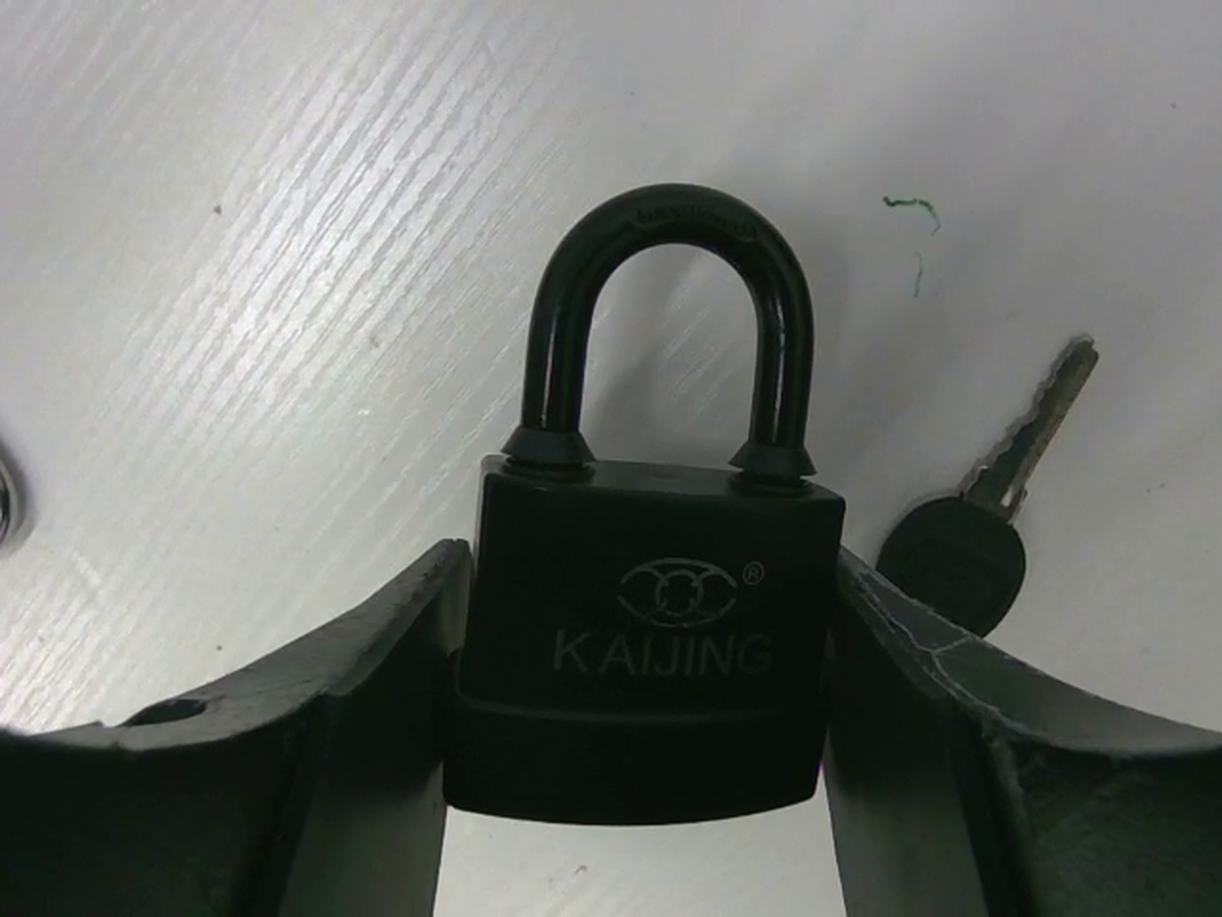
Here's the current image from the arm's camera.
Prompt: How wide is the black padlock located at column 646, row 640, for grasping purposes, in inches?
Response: 2.0 in.

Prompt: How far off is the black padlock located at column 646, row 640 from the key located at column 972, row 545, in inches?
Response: 3.1 in.

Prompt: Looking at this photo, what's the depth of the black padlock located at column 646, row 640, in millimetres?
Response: 112 mm.

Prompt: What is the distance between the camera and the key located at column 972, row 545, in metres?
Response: 0.159 m.

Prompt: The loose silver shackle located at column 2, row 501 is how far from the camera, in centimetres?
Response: 15.4 cm.

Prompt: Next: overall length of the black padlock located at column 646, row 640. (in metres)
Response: 0.089 m.

